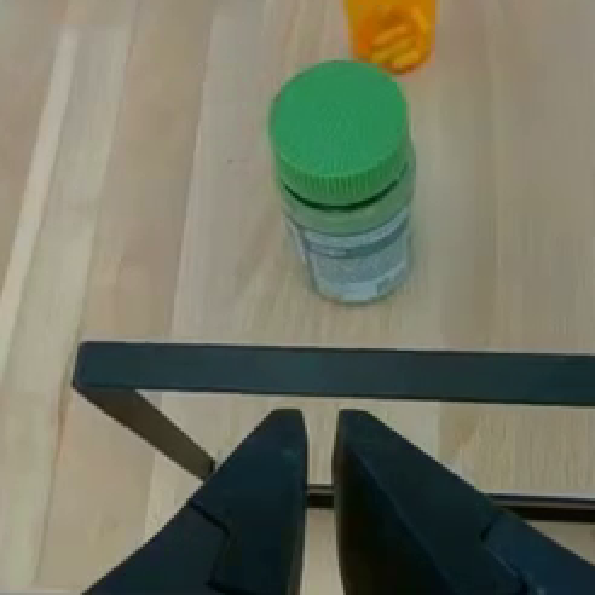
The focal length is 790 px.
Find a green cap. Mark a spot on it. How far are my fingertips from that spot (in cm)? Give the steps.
Where the fingertips would meet: at (322, 449), depth ≈ 11.0 cm
Green cap: at (342, 110), depth ≈ 24.3 cm
Ahead = object depth - fingertip depth = 24.3 - 11.0 = 13.3 cm
Right of the fingertips ≈ 1.9 cm
Down from the fingertips ≈ -8.2 cm
Straight-line distance = √(ahead² + right² + down²) = √(13.3² + 1.9² + (-8.2)²) = 15.7 cm
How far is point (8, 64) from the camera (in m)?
0.470
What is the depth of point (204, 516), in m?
0.072
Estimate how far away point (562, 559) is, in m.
0.065
